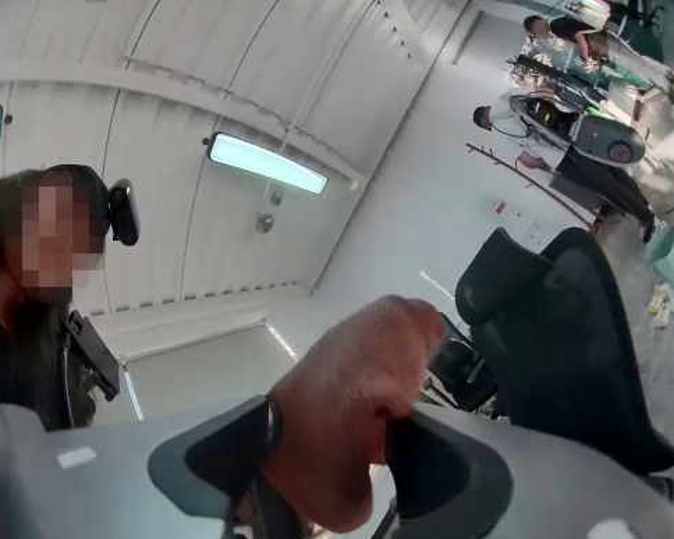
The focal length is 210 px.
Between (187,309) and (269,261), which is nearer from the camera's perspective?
(187,309)

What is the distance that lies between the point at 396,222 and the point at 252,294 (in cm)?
224.5

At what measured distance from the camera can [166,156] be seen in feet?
4.091

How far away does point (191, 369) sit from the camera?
1750 mm

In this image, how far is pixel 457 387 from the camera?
156.1cm

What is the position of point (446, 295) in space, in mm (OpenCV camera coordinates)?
(1397, 313, 2528)

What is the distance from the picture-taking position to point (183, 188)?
1488mm

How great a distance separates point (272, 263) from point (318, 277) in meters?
0.918

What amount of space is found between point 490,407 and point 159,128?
3503 millimetres

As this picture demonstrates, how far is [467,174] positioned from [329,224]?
2.042m

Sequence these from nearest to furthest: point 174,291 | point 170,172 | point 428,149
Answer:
point 170,172, point 174,291, point 428,149

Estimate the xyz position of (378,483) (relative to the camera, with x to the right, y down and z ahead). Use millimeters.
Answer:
(411, 1921, 1338)

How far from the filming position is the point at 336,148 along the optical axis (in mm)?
2490

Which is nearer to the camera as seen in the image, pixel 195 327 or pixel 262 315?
pixel 195 327

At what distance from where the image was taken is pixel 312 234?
319.1 cm

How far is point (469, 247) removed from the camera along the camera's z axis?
7.675 feet

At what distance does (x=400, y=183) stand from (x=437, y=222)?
29.83 inches

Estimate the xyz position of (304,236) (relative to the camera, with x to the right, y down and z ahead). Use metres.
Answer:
(-0.473, -0.492, 3.054)

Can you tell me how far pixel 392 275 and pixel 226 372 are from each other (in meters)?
2.444

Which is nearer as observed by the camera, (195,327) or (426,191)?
(195,327)

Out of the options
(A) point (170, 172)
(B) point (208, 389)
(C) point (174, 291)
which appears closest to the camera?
(A) point (170, 172)

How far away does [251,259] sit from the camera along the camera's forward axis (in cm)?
256.2

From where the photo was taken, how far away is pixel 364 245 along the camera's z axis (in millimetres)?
3182
